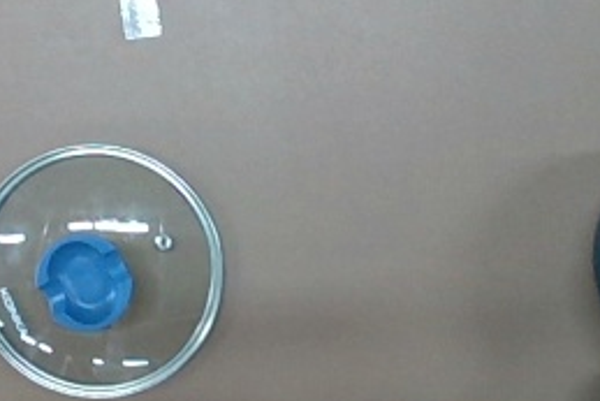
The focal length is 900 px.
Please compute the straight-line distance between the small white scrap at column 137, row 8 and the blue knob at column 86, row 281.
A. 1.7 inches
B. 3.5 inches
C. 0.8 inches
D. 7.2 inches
D.
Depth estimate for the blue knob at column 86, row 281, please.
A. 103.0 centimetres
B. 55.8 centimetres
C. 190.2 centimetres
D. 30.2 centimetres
B.
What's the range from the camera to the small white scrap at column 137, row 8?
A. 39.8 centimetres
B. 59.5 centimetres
B.
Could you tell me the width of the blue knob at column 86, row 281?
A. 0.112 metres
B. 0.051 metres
B.
